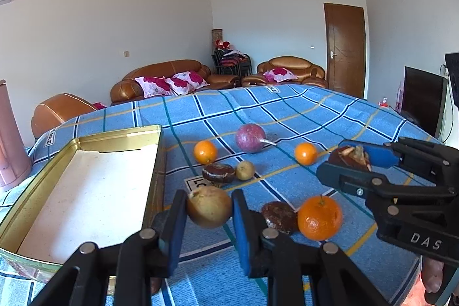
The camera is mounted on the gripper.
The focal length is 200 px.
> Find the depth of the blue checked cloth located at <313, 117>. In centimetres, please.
about 43.7 centimetres
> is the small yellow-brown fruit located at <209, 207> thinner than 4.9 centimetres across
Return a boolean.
true
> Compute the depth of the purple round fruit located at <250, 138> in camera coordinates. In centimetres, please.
about 31.2 centimetres
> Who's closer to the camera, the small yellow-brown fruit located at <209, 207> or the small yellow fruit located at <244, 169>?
the small yellow-brown fruit
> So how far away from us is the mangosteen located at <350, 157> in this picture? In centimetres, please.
about 12.0 centimetres
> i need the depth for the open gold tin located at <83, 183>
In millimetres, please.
about 273 millimetres
